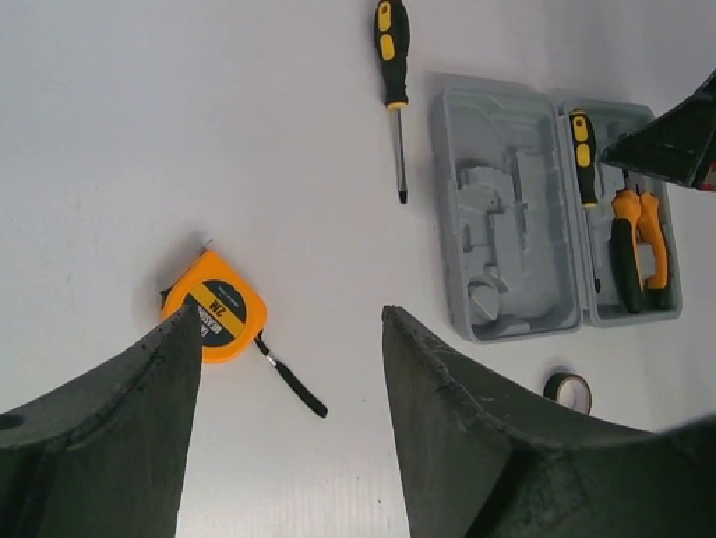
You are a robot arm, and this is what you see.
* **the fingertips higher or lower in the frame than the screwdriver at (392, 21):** lower
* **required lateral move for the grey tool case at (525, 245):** right
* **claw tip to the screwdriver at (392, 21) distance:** 331 mm
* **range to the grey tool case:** 447 mm
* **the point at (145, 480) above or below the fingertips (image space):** below
